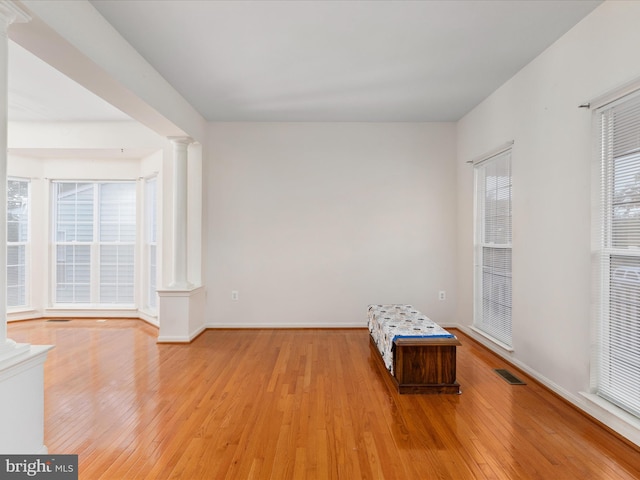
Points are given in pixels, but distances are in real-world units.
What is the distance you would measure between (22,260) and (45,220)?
0.70 meters

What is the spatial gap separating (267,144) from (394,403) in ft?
12.4

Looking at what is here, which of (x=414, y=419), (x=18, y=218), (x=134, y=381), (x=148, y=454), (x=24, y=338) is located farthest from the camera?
(x=18, y=218)

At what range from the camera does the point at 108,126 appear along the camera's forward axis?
16.4 feet

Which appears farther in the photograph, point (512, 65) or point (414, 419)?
point (512, 65)

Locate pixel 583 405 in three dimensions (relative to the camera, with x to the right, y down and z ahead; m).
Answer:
(1.94, 1.22, 2.68)

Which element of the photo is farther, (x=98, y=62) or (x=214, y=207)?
(x=214, y=207)

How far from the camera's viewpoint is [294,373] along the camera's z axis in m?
3.47

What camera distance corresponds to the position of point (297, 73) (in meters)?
3.64

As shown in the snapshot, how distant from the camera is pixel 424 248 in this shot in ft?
17.1

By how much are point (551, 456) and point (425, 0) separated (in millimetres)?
3012

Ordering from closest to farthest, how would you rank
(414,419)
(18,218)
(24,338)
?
(414,419) < (24,338) < (18,218)

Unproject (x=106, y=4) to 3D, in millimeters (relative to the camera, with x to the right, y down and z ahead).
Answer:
(-1494, -1648, 2543)

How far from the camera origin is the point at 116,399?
2902mm

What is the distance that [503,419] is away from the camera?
258cm

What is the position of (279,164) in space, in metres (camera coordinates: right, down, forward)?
(-0.58, -1.08, 5.20)

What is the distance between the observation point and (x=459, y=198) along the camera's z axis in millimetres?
5129

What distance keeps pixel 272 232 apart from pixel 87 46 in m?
3.11

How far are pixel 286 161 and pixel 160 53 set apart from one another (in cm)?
225

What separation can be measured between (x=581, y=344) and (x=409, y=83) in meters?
2.90

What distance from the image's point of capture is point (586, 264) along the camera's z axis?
269 centimetres

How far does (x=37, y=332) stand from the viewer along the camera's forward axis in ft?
16.1

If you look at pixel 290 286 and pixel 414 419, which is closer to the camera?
pixel 414 419
